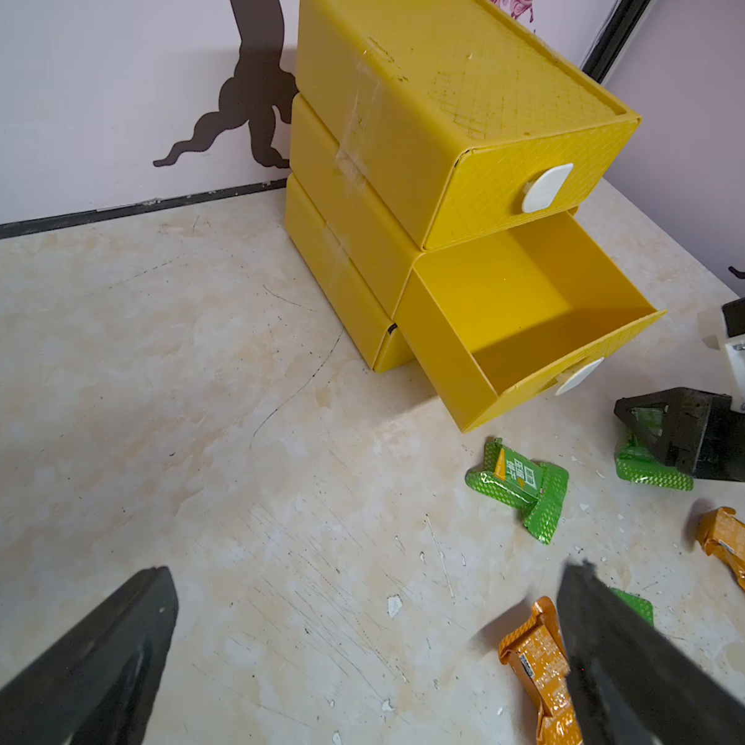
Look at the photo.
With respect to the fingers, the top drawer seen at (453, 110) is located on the right.
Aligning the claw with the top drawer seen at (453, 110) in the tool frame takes 2 inches to the right and 4 inches up.
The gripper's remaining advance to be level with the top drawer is 9 inches.
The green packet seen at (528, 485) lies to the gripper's right.
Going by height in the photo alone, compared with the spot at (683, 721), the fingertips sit higher.
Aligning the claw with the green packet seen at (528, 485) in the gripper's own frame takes 6 inches to the right and 7 inches down.
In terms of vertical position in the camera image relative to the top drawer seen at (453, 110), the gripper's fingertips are further down.
